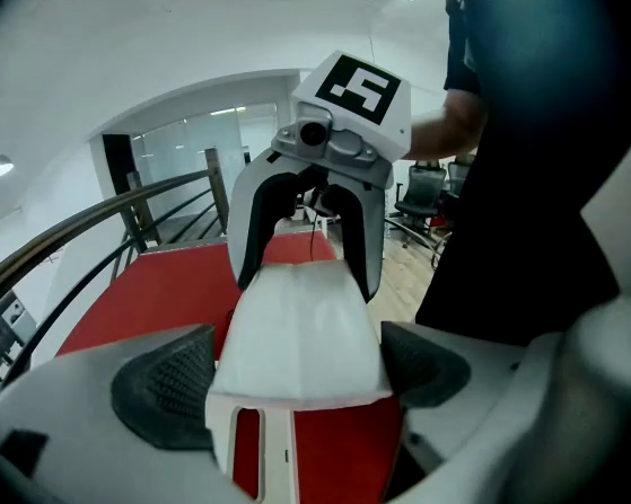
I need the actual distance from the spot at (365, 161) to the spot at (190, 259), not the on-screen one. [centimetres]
Approximately 63.0 centimetres
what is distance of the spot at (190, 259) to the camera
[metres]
Approximately 0.511 metres
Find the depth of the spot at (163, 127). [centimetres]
Approximately 255.5 centimetres
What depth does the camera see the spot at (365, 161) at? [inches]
Approximately 4.7 inches
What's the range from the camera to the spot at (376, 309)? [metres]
Approximately 1.297 metres
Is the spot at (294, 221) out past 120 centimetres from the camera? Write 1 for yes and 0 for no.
1
